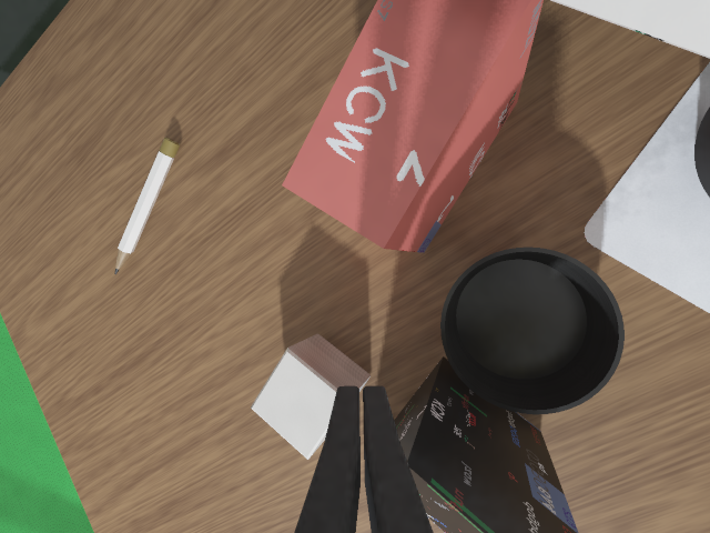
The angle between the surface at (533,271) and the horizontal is 0 deg.
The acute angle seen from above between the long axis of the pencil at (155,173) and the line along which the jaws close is 58 deg.
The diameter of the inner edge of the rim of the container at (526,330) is 6.9cm.
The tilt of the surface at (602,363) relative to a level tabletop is 88 deg.
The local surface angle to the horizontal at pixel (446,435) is 90 deg.
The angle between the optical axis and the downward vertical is 18 deg.
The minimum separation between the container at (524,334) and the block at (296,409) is 5.2cm.
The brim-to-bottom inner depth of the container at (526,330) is 3.2cm.
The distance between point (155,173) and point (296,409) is 18.8cm.
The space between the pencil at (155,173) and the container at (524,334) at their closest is 20.9cm.
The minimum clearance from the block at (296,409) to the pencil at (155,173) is 15.1cm.
